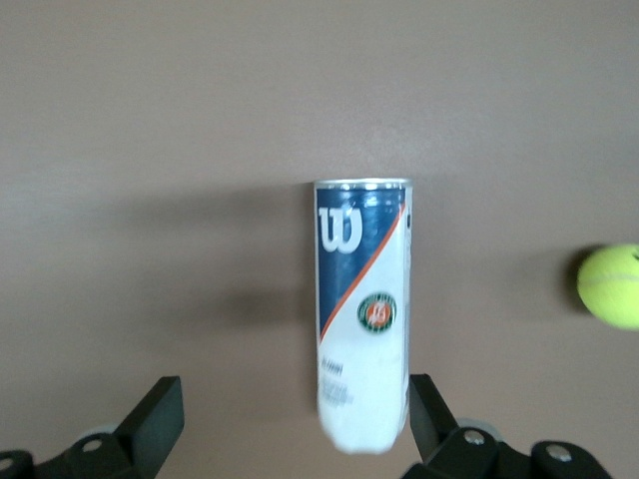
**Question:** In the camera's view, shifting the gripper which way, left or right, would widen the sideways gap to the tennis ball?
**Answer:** left

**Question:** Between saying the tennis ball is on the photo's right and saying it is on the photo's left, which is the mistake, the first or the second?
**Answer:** the second

